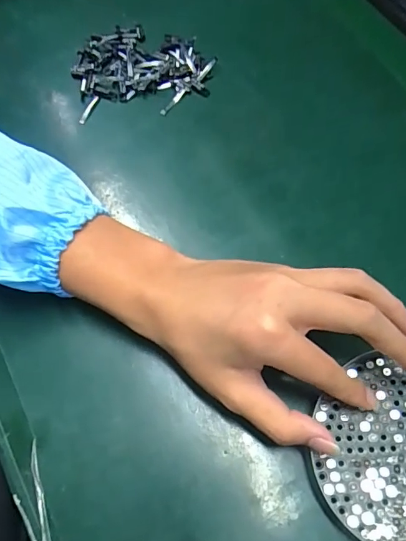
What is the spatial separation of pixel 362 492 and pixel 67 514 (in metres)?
0.164

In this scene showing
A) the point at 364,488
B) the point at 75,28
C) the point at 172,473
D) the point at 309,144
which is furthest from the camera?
the point at 75,28

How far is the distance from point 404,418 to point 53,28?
1.381 feet

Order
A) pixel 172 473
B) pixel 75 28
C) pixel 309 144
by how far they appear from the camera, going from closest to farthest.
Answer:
pixel 172 473, pixel 309 144, pixel 75 28

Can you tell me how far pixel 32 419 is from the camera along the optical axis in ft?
0.882

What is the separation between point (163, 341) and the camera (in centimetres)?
25.4

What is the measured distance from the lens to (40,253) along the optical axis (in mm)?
265

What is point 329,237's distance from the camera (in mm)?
315

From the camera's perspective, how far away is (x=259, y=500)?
23.9 centimetres

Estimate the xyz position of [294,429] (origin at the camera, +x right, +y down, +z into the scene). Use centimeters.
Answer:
(4.8, 8.4, 22.0)

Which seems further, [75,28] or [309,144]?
[75,28]

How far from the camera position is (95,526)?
0.238 m

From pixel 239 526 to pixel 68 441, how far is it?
11.1 centimetres

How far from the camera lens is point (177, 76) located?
38.2 cm

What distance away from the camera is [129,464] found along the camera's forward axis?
25.4cm

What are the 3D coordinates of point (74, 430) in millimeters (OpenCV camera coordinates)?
(-75, 97, 264)

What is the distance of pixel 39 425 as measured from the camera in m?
0.267

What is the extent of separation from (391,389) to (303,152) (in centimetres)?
18.9

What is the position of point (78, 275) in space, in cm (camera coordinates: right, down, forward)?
(-7.0, 0.5, 26.5)

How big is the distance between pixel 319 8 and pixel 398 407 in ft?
1.259

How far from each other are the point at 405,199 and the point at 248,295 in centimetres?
17.4

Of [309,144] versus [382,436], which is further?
[309,144]
